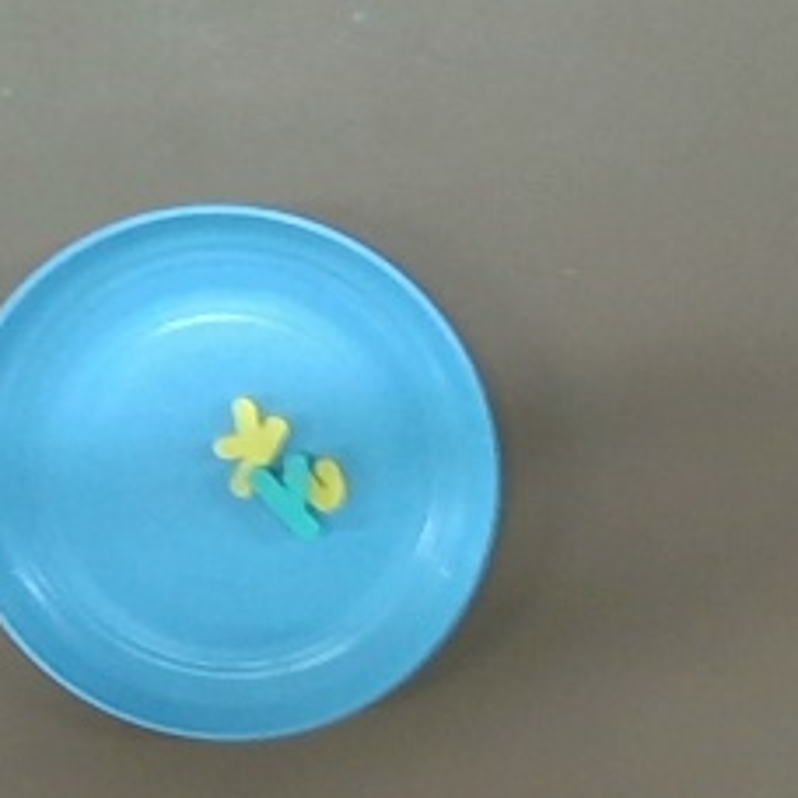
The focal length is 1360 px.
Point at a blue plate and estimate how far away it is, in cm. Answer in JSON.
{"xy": [215, 596], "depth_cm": 52.2}
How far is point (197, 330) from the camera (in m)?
0.496
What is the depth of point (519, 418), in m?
0.516
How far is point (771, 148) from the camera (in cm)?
49.3
